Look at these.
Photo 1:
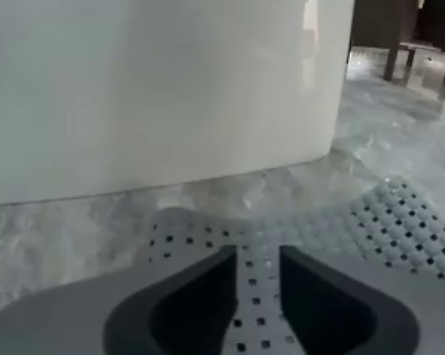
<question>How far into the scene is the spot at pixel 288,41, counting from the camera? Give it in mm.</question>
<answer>Around 321mm</answer>
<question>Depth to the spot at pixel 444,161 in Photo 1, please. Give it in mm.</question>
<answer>Around 419mm</answer>
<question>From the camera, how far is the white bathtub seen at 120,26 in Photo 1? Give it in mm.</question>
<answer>Around 273mm</answer>
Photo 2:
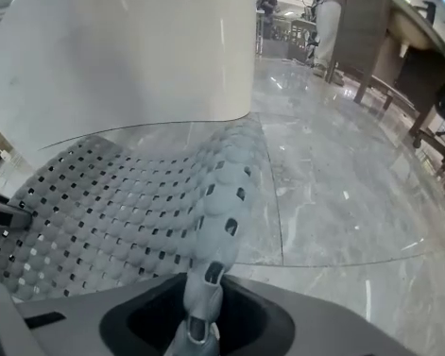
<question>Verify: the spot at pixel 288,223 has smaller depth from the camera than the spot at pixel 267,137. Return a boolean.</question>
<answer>True</answer>
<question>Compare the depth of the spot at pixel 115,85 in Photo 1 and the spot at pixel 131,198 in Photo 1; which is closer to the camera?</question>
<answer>The spot at pixel 115,85 in Photo 1</answer>
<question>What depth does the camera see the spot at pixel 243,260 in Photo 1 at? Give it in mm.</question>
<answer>Around 316mm</answer>
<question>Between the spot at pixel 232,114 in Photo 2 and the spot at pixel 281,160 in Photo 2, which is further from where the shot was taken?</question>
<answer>The spot at pixel 232,114 in Photo 2</answer>
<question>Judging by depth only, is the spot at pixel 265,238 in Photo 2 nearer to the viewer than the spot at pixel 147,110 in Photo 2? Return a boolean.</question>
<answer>True</answer>
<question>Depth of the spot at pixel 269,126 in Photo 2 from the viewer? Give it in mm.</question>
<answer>Around 359mm</answer>
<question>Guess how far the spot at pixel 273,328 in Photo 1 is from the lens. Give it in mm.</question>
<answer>Around 239mm</answer>
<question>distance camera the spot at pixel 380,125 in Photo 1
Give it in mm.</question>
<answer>Around 583mm</answer>
